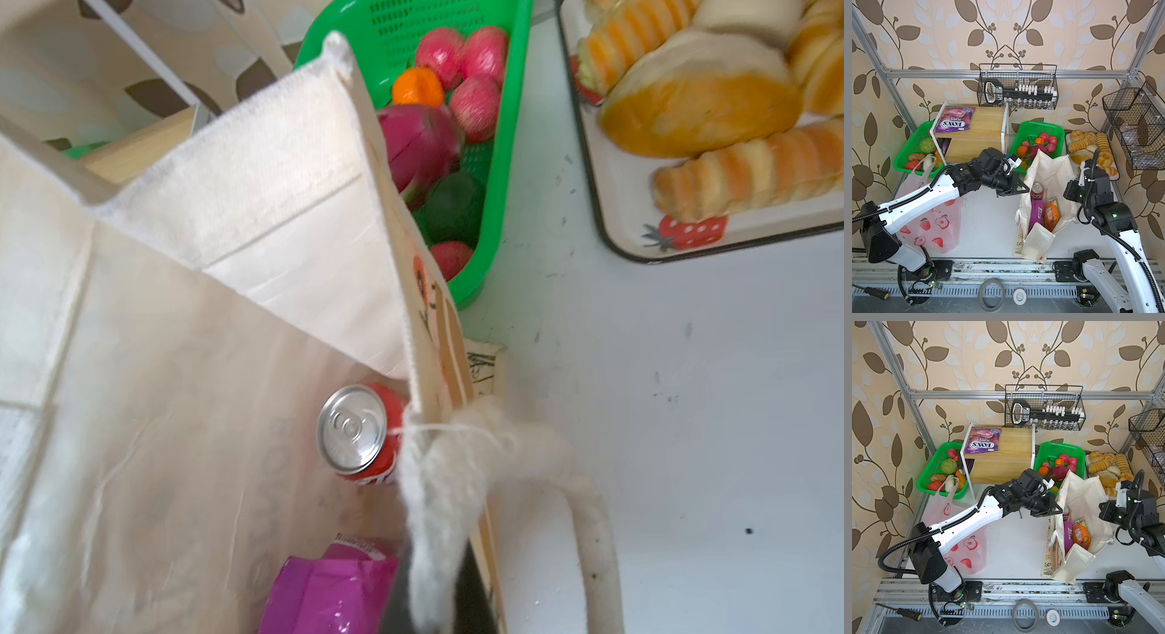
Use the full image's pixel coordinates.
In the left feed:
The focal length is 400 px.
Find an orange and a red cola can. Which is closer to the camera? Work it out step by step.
Orange: pixel (417, 85), depth ≈ 43.1 cm
Red cola can: pixel (357, 435), depth ≈ 24.8 cm
Compare the depths: 24.8 < 43.1
Answer: red cola can
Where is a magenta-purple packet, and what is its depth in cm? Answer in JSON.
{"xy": [326, 604], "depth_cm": 20.4}
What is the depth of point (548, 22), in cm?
46.8
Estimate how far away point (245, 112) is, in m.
0.119
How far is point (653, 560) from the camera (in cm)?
27.8
